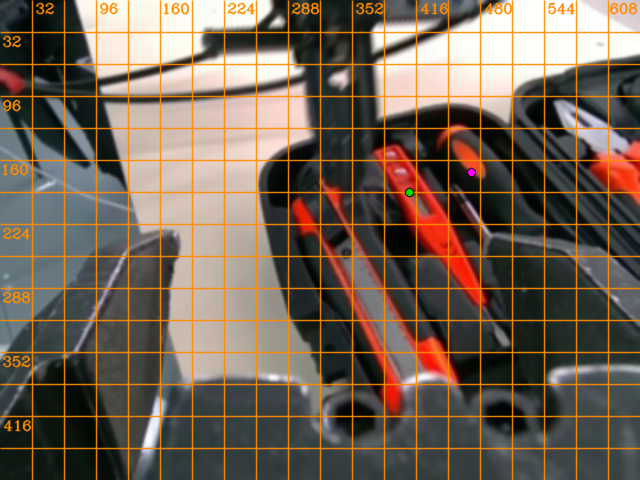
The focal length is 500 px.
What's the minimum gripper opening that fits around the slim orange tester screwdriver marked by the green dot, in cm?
1.8 cm
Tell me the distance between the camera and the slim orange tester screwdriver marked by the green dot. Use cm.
25.5 cm
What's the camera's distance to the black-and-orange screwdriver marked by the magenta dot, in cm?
25.6 cm
